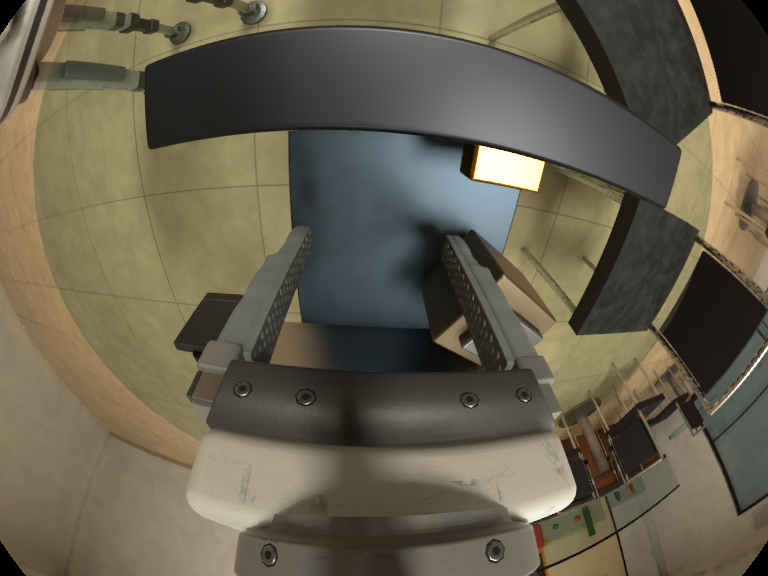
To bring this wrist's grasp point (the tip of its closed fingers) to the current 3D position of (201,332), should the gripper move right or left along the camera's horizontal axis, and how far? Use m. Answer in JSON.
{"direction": "left", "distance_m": 0.153}

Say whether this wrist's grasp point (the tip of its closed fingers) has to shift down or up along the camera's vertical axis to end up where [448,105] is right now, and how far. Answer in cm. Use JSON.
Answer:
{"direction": "up", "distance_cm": 1.9}

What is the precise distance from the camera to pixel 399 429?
0.169 feet

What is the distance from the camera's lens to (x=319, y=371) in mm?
62

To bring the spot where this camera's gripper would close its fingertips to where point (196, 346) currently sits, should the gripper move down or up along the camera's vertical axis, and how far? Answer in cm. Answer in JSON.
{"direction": "down", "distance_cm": 7.6}

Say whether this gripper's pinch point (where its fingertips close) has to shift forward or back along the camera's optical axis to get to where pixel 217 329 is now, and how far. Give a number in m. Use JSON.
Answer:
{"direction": "forward", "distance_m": 0.040}

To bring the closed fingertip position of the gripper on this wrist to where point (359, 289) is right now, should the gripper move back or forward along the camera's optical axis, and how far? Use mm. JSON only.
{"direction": "forward", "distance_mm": 50}

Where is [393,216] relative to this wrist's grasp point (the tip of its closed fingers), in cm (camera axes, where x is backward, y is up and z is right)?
(-1.6, 2.0, 1.0)

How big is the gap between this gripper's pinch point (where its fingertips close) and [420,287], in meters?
0.062

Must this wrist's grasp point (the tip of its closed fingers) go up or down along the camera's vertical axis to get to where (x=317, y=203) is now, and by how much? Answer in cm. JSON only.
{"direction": "up", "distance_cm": 2.8}

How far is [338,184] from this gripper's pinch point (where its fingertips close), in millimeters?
47

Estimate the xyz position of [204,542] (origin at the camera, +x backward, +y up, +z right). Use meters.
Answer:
(-2.153, -3.672, -2.590)

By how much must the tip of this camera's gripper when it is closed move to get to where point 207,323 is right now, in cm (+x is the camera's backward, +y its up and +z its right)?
(-4.4, -5.9, -15.3)

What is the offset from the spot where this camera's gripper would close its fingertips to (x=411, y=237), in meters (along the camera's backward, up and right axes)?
(-0.026, 0.008, 0.023)

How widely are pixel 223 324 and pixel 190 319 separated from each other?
0.038m

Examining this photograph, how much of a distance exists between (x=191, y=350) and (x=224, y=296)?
0.069 meters

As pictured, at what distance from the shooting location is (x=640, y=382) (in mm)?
2021

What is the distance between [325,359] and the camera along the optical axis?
0.203m

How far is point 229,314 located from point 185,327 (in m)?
0.045

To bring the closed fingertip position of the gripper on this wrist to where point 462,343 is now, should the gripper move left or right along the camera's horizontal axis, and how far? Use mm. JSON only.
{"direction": "right", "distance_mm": 49}
